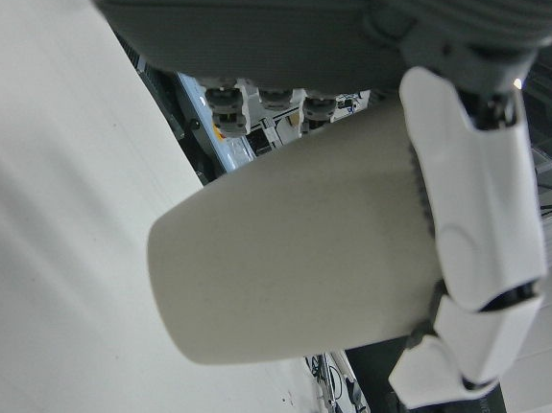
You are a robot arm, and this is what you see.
- Need depth of pixel (365,68) from the camera. Answer in centimetres. Answer in JSON.
- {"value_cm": 8.8}
- Estimate the camera's range to pixel (394,263). Answer in centimetres. Answer in JSON.
- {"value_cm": 10.5}
- how far away is pixel (329,406) from the camera in this shot
Answer in centimetres. Answer in JSON.
- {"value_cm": 75.4}
